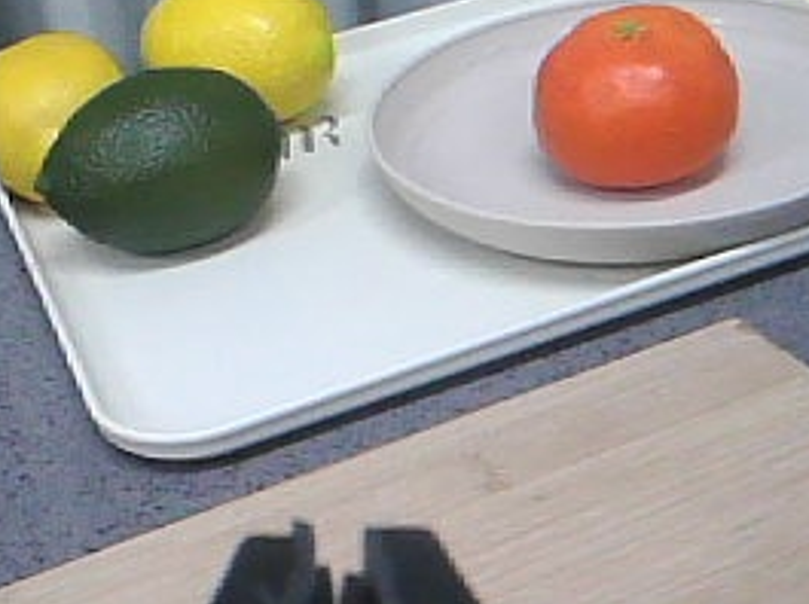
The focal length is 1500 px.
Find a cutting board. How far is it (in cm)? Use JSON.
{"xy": [737, 568], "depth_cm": 35.1}
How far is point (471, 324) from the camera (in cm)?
47.6
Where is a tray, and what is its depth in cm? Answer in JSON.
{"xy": [349, 303], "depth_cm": 49.6}
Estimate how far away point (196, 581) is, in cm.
37.1
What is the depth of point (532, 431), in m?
0.41
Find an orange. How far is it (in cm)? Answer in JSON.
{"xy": [642, 80], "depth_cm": 50.0}
